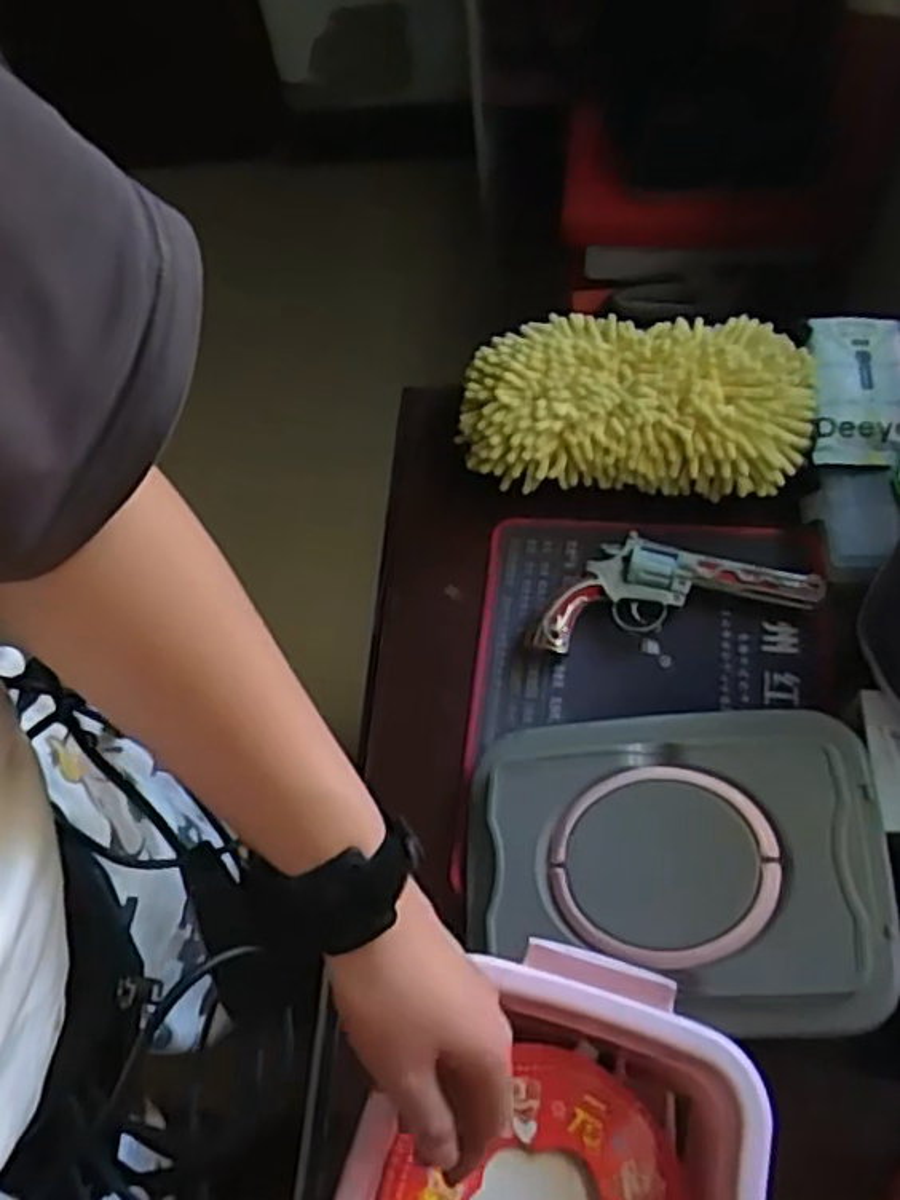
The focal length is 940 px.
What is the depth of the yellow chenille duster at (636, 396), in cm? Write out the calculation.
Edges: (460, 405), (815, 409)
Actual size ≈ 27.4 cm
Apparent size = sqrt((815 - 460)^2 + (409 - 405)^2) = 355 px
Distance = focal length * actual size / apparent size = 940 * 27.4 / 355 = 72.6 cm
